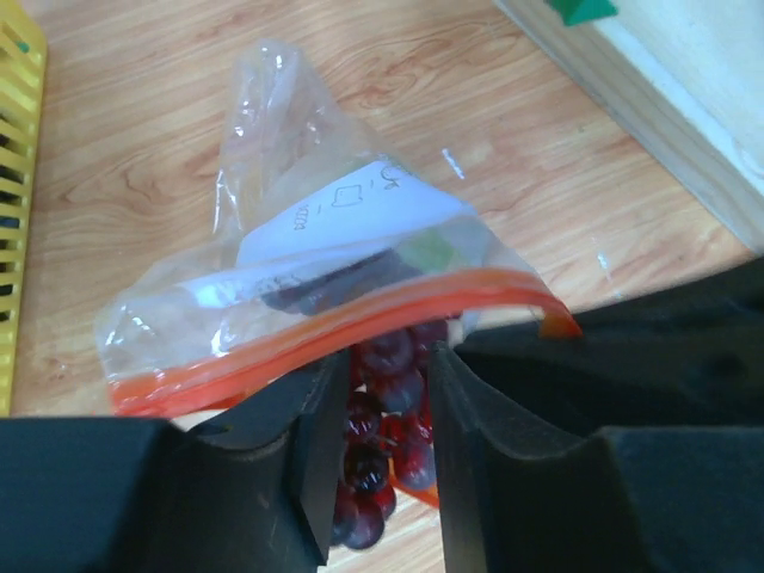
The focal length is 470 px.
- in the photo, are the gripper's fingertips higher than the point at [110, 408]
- yes
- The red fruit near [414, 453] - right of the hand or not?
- yes
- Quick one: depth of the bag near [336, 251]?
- 13.0 cm
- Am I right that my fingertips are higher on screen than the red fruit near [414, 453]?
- yes
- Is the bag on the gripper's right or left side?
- left
